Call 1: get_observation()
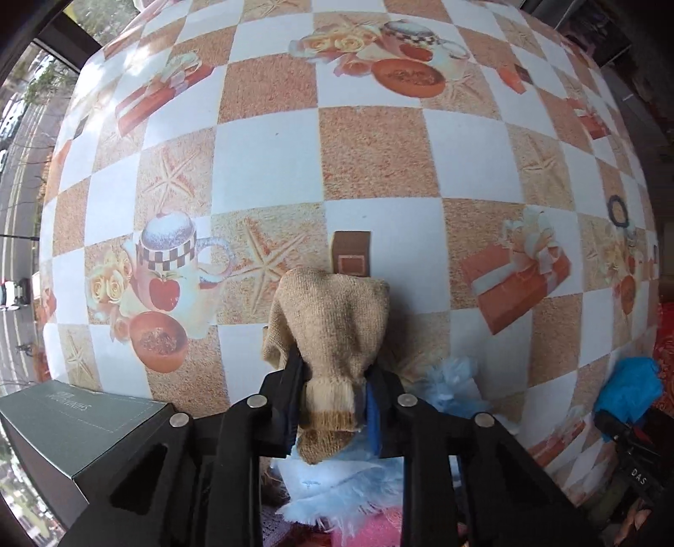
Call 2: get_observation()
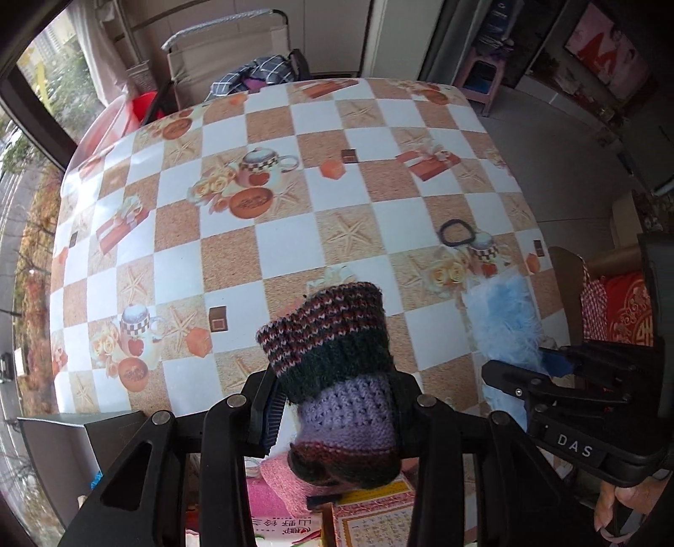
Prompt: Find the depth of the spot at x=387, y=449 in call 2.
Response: 0.062 m

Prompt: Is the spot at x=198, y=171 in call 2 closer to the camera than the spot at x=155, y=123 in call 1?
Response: no

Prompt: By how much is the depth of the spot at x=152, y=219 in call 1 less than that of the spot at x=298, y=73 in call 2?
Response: 0.388 m

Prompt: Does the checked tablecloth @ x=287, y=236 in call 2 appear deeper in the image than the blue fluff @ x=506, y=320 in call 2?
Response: yes

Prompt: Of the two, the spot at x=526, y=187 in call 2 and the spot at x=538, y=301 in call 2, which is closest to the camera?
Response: the spot at x=538, y=301 in call 2

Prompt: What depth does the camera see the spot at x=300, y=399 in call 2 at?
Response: 0.080 m

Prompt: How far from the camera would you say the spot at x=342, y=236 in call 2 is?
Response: 0.269 m

